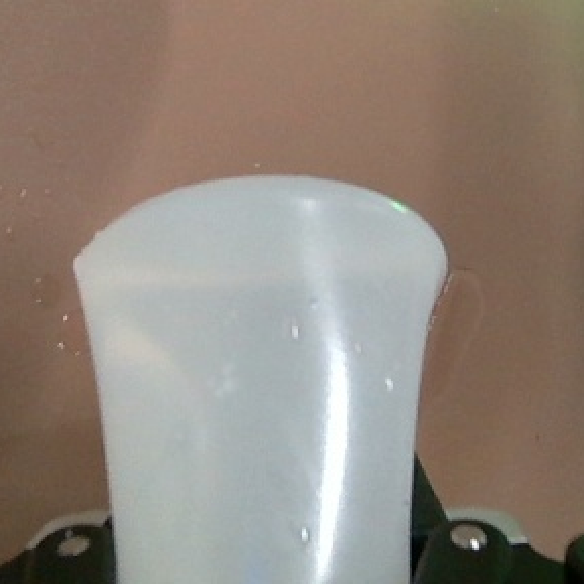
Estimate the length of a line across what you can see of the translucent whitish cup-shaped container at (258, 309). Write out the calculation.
True size ≈ 4.9 cm
Edges: (104, 420), (414, 420)
Size in the image = 414 - 104 = 310 px
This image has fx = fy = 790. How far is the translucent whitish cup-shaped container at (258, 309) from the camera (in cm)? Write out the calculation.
Depth = focal length · true size / size in the image = 790 · 4.9 / 310 = 12.5 cm
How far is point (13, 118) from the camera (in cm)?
22.8
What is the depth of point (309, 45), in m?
0.33
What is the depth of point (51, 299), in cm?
24.0
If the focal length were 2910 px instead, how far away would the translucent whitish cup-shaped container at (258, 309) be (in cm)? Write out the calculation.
Depth = focal length · true size / size in the image = 2910 · 4.9 / 310 = 46.0 cm
